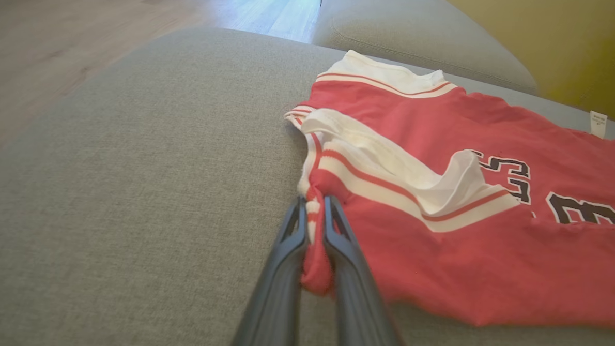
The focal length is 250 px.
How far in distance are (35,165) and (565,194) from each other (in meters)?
0.409

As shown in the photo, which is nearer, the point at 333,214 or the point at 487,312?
the point at 333,214

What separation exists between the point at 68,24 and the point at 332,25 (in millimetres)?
1275

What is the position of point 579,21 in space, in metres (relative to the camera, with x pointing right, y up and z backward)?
(0.662, 0.370, -0.566)

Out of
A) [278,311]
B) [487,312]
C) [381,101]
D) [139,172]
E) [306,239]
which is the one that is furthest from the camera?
[381,101]

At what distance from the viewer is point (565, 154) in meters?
0.238

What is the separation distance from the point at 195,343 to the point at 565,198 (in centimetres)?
28.9

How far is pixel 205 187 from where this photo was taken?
16.7 centimetres

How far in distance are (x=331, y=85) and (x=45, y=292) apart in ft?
0.821

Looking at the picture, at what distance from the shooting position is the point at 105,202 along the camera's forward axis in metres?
0.151

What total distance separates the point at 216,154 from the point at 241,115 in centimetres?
5.2

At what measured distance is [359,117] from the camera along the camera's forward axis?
224 millimetres

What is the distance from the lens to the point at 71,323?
0.364 ft

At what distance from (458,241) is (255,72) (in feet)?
0.816

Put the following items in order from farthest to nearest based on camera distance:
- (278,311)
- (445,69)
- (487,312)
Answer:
(445,69) > (487,312) > (278,311)

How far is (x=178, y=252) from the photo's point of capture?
0.452 feet

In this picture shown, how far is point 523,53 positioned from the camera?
2.354ft

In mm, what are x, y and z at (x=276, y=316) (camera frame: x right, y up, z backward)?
(-7, -33, -57)

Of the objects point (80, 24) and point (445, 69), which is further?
point (80, 24)

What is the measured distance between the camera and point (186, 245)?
0.462 feet

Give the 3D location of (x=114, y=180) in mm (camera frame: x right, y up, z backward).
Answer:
(-123, -5, -162)

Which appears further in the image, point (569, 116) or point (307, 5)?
point (307, 5)

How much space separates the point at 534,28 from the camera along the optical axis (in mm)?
694
